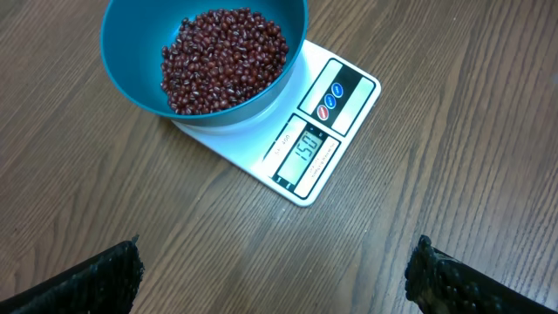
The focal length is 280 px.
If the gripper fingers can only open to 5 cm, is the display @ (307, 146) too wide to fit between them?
No.
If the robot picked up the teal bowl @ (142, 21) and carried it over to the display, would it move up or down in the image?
Down.
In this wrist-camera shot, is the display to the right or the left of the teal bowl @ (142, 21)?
Right.
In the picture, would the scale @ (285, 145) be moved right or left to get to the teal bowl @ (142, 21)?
Left.
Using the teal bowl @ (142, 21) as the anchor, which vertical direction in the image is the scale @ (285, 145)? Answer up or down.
Down.
